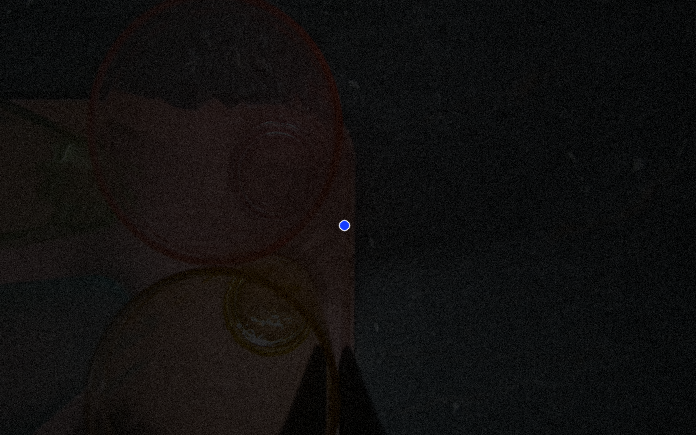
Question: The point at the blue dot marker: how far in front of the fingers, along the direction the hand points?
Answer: approx. 8.5 cm

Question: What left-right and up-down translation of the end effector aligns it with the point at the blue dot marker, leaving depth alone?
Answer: right 1.0 cm, then up 0.8 cm

